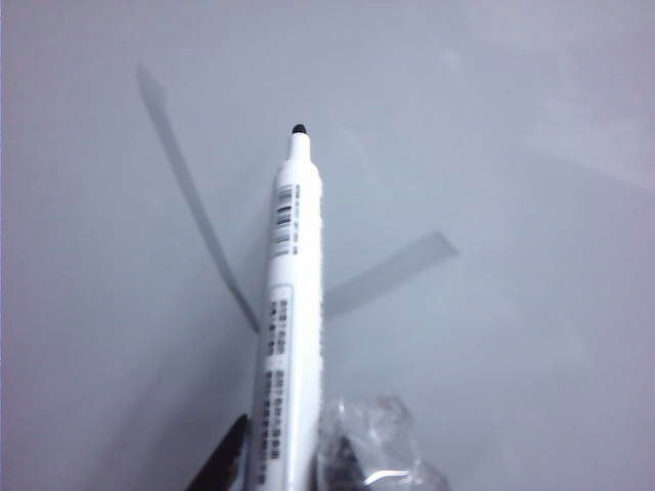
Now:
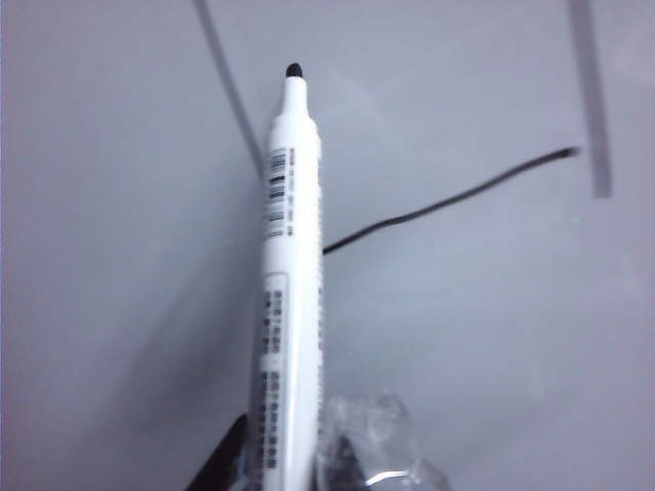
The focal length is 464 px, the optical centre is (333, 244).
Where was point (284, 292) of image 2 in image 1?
moved
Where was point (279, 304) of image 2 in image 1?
moved
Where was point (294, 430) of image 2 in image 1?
moved
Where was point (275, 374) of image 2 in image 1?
moved
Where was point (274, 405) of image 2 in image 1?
moved
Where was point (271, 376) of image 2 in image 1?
moved
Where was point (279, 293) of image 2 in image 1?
moved
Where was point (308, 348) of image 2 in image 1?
moved
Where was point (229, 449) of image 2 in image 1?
on the gripper
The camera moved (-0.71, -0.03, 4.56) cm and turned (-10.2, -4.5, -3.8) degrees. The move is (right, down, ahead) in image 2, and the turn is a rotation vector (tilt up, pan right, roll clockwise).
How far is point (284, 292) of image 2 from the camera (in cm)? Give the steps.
Match in image 1: it moved, so can't triangulate
Depth ≈ 9.9 cm
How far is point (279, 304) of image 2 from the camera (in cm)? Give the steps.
Match in image 1: it moved, so can't triangulate
Depth ≈ 9.8 cm
